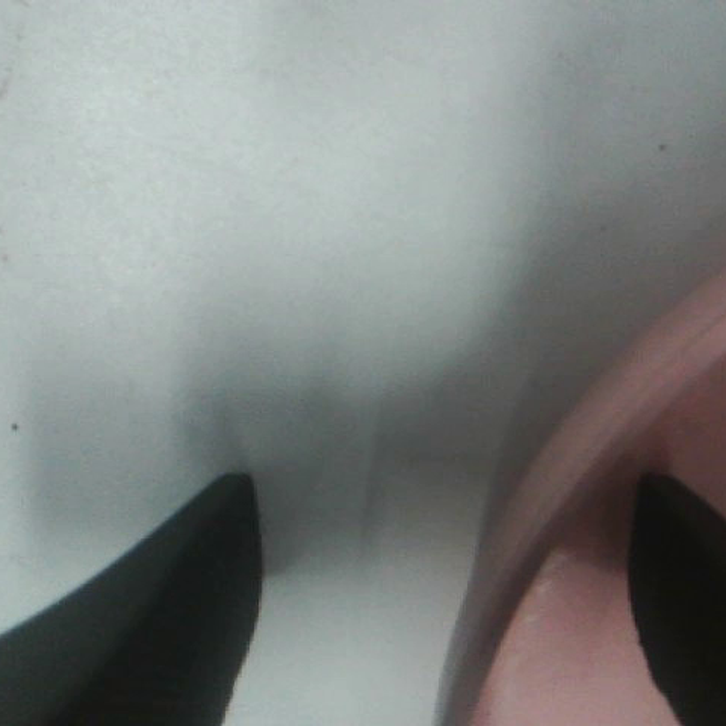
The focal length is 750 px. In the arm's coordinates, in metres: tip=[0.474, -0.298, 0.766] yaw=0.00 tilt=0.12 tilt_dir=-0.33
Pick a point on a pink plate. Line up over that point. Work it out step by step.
Pink plate: at (716, 303)
Spot straight below the gripper: (440, 514)
Gap right in the picture: about 0.042 m
Gap up in the picture: about 0.036 m
Picture right, in the arm's axes = (cos(yaw), sin(yaw)) = (cos(0.00), sin(0.00)) = (1.000, 0.000)
Picture up, in the arm's axes = (-sin(yaw), cos(yaw)) = (0.000, 1.000)
Move = gap right * picture right + gap up * picture up = 0.042 * (1.000, 0.000) + 0.036 * (0.000, 1.000) = (0.042, 0.036) m
Goal = tip + move = (0.474, -0.298) + (0.042, 0.036) = (0.516, -0.262) m
Length of the move = sqrt(0.042^2 + 0.036^2) = 0.055 m
Already lined up (within 0.02 m)? 0.055 >= 0.02, so no
